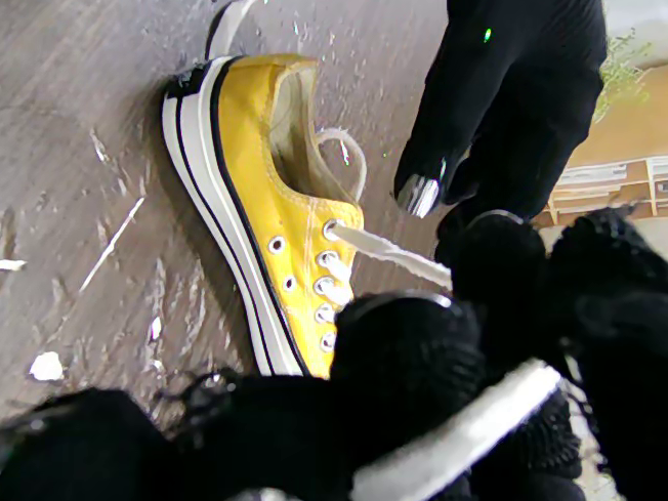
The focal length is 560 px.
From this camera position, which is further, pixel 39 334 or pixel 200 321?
pixel 200 321

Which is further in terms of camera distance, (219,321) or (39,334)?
(219,321)

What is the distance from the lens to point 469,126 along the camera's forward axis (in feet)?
0.694

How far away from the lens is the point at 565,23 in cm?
20.7

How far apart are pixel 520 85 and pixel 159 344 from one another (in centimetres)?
20.1

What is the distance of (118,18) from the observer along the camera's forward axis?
264 millimetres

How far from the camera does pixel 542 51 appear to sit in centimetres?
21.3

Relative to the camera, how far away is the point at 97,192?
24.6 centimetres

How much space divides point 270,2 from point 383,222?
0.232 metres

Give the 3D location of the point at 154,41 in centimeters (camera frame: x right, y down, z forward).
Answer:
(-8.9, -10.2, 28.7)

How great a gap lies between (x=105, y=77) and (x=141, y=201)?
56 mm

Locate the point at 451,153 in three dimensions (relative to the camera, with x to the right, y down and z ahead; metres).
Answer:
(0.044, -0.036, 0.214)

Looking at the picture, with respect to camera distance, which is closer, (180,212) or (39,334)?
(39,334)

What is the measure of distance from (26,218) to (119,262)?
4.8 centimetres

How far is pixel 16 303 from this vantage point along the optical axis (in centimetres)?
20.7

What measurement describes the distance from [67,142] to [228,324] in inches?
5.37

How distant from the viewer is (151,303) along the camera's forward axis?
10.69 inches

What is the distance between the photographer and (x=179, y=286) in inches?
11.47

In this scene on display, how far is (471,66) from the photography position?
205mm

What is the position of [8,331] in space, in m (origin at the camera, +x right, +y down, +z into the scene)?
(-0.118, 0.030, 0.202)

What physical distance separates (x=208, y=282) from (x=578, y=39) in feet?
0.697
